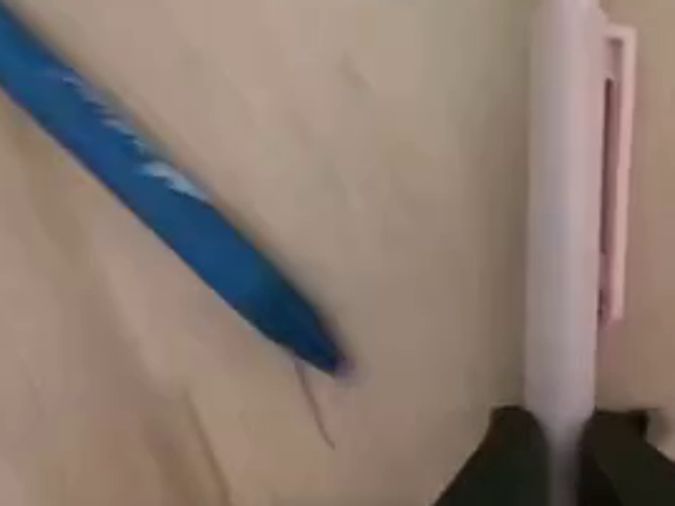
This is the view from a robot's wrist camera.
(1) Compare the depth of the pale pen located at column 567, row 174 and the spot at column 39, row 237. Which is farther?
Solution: spot at column 39, row 237
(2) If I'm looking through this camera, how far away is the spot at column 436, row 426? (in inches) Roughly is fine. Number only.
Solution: 5
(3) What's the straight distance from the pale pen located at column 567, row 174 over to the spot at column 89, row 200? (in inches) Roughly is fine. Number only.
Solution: 3
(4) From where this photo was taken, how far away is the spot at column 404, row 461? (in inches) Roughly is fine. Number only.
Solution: 5
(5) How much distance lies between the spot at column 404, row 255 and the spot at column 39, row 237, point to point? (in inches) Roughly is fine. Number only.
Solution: 2
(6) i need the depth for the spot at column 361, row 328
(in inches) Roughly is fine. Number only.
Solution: 5
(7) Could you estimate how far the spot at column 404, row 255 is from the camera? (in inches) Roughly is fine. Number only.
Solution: 5
